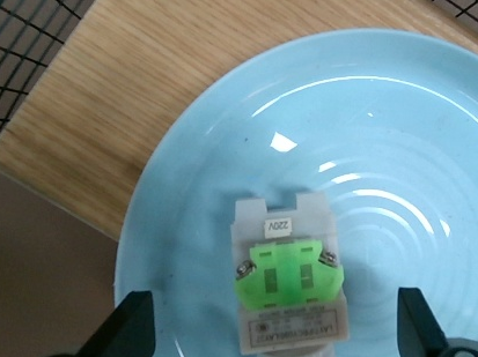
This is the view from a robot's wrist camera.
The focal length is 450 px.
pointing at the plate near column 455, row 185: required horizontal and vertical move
Right: 7.3 cm, up: 3.8 cm
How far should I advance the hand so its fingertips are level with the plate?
Around 2.6 cm
